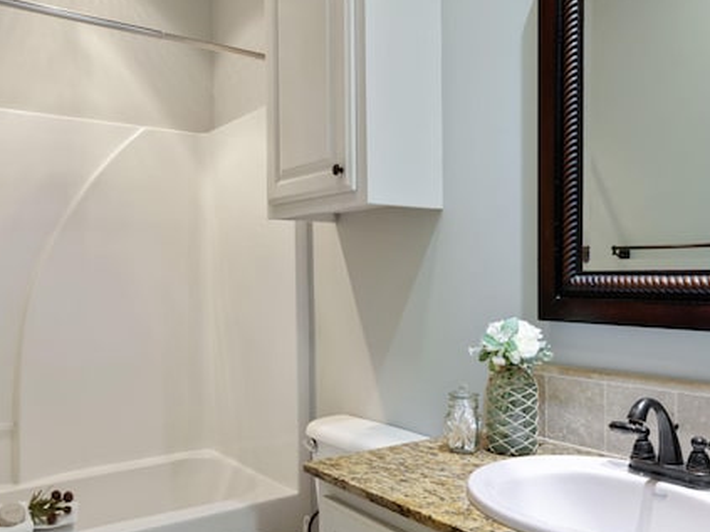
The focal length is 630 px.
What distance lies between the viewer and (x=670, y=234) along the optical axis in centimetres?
126

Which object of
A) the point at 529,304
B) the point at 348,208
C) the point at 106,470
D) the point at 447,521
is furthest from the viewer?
the point at 106,470

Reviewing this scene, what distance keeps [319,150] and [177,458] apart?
1814 millimetres

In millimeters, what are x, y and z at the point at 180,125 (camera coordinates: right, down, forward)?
(-863, -696, 3115)

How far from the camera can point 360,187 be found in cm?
163

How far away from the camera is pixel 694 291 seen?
3.93ft

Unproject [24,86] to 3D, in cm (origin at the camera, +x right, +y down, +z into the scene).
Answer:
(-143, -77, 271)

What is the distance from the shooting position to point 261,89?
2.78 m

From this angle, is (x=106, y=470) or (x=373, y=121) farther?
(x=106, y=470)

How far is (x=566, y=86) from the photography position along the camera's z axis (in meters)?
1.43

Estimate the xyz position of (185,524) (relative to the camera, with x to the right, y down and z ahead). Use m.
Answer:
(-0.56, 0.85, 2.08)

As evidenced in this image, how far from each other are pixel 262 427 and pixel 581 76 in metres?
1.83

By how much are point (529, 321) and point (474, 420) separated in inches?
11.1

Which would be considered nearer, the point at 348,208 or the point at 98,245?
the point at 348,208

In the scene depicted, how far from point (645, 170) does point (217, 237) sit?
2.07m

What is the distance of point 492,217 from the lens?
161 centimetres

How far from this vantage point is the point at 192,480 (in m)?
2.87

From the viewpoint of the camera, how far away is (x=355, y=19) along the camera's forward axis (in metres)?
1.63

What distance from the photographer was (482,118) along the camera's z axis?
5.38ft

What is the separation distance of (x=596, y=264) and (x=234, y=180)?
1.82m

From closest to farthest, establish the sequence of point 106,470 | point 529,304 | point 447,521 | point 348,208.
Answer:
point 447,521
point 529,304
point 348,208
point 106,470

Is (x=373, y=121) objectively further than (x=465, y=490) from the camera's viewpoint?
Yes

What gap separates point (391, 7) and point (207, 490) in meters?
2.19
